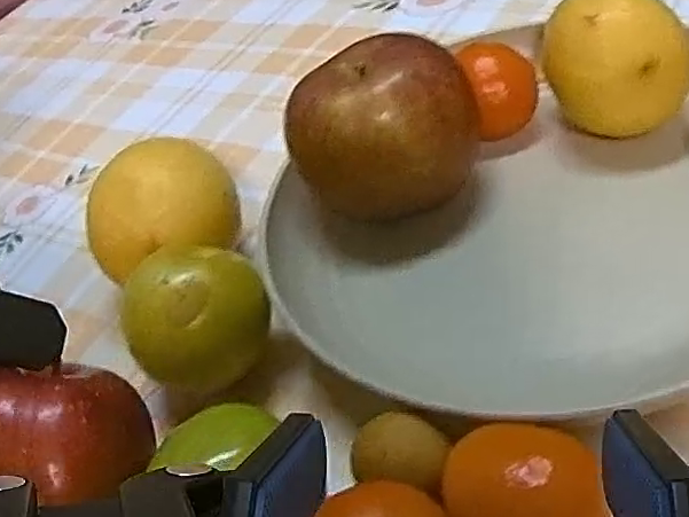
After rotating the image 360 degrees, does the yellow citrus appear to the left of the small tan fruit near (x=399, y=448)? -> no
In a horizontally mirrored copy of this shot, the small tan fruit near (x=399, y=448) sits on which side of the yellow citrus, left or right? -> right
